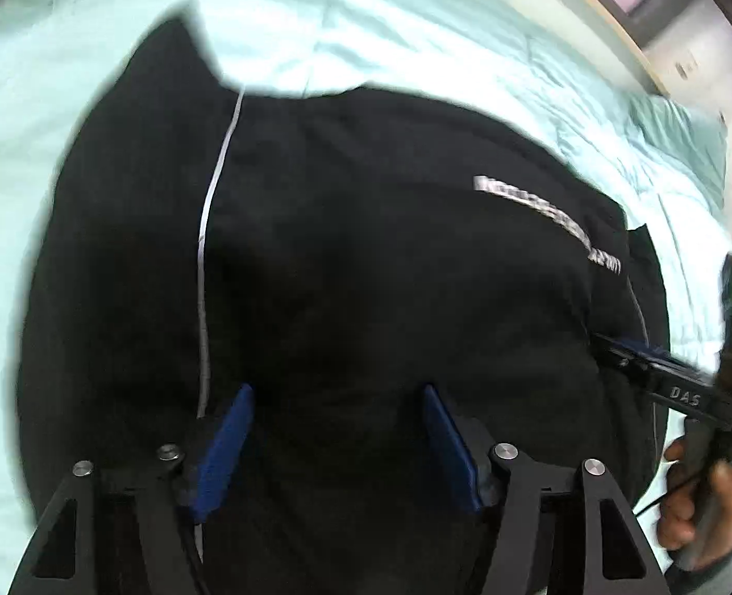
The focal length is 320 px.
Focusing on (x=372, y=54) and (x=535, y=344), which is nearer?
(x=535, y=344)

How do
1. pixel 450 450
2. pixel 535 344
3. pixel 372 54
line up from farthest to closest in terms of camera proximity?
1. pixel 372 54
2. pixel 535 344
3. pixel 450 450

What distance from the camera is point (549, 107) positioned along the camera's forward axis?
396 millimetres

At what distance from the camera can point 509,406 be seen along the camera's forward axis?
0.444ft

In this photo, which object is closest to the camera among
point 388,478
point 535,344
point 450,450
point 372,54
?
point 450,450

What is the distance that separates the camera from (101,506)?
44 mm

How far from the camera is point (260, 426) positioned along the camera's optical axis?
0.115 meters

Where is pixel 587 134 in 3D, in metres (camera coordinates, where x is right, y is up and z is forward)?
(0.417, 0.301, 0.437)

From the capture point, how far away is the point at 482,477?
70 mm

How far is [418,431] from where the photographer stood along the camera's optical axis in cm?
12.3

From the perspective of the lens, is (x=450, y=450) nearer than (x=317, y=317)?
Yes

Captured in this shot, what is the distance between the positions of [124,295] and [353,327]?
9.3 cm

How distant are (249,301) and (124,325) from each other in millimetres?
53

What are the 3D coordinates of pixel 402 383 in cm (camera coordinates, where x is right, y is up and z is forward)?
(1.5, -3.4, 12.6)

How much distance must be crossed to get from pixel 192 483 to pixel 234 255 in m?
0.088

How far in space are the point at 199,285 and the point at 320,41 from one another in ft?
0.843

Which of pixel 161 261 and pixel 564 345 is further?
pixel 564 345

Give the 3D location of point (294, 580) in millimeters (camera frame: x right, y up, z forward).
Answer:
(-25, -109, 86)

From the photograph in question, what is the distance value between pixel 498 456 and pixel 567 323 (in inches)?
4.60

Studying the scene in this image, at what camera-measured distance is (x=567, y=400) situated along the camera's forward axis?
0.144 m

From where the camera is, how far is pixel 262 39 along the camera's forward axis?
7.85 inches

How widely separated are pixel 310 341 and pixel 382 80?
0.796 feet

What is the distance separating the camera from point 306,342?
0.121m
